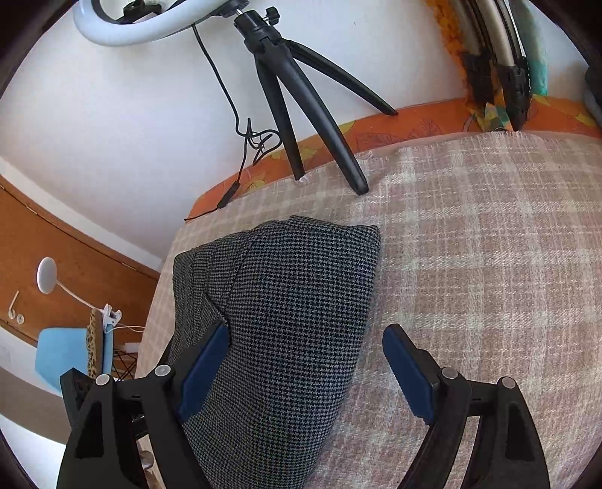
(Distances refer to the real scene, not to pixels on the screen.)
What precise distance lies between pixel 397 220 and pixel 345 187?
6.3 cm

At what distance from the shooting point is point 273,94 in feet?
0.560

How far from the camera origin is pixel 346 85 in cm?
18.4

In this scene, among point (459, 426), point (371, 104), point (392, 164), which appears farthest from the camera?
point (371, 104)

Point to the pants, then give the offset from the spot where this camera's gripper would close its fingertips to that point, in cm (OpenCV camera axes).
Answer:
(286, 320), offset (-1.1, -0.2, 0.2)

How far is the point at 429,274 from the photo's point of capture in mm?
125

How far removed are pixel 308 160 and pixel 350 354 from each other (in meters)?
0.225

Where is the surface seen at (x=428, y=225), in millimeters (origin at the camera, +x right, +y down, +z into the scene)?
(83, -23, 139)

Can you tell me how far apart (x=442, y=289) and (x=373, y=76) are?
0.231 meters

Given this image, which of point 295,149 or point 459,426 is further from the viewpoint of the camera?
point 295,149

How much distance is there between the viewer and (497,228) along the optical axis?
0.350 feet

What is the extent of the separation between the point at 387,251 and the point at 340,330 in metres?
0.062

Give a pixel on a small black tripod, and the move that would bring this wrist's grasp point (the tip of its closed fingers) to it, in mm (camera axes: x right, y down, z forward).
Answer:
[297, 98], offset (-6, -160, 18)

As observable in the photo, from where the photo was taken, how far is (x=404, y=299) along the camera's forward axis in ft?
0.422

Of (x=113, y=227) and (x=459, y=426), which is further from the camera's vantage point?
(x=113, y=227)

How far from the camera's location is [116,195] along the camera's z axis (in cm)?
62.9

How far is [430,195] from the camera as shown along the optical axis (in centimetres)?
14.6

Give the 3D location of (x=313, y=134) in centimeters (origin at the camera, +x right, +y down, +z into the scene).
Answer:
(1.4, -17.7, 29.8)

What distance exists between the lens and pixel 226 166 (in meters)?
0.407
